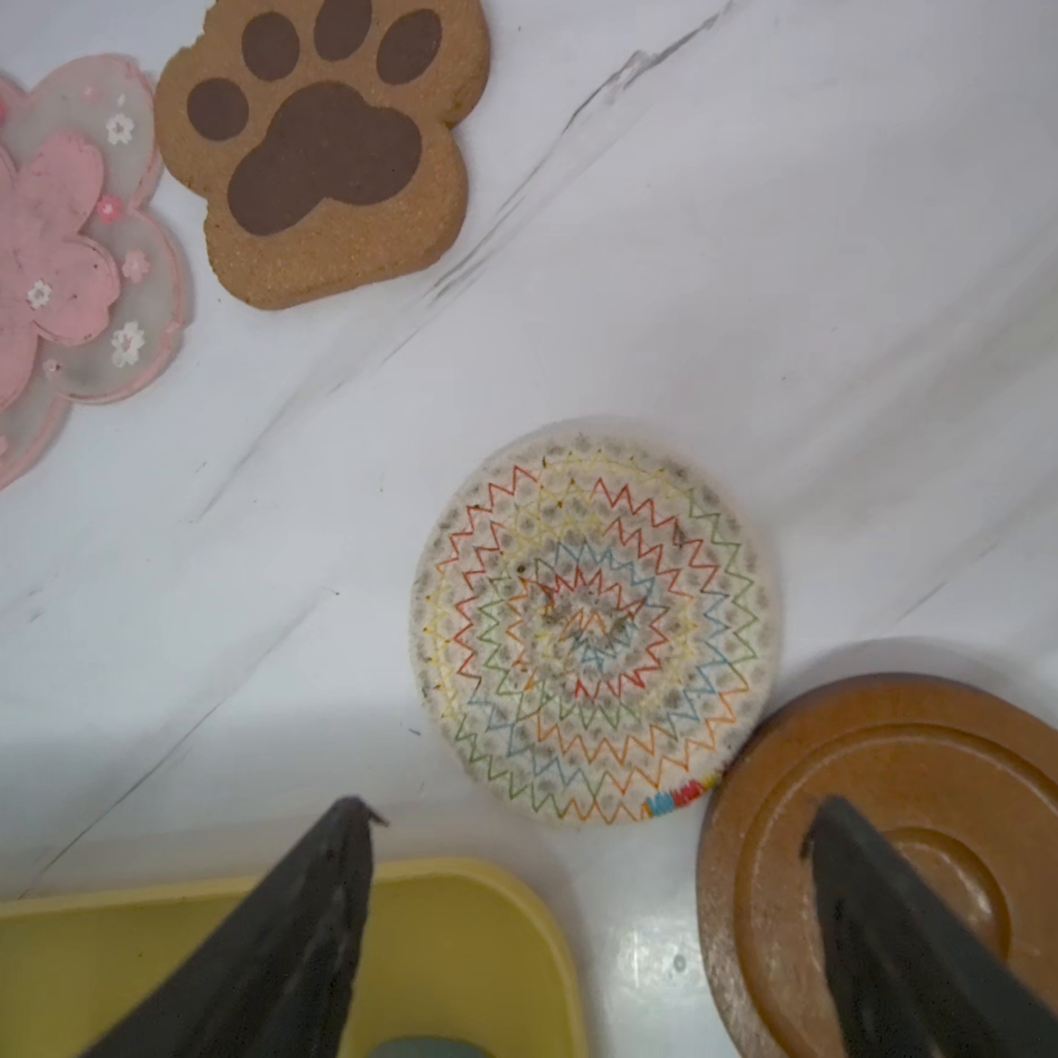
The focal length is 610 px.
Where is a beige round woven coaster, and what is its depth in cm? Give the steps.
Pixel: (595, 622)
Opposite edges: (486, 786), (697, 470)
Size in the image = sqrt((697 - 486)^2 + (786 - 470)^2) = 380 px
Physical size ≈ 10.3 cm
Depth = focal length * physical size / size in the image = 610 * 10.3 / 380 = 16.5 cm
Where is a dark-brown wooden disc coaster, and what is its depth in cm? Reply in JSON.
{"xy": [1054, 820], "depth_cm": 14.4}
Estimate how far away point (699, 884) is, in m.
0.155
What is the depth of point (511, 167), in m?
0.190
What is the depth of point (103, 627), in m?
0.205
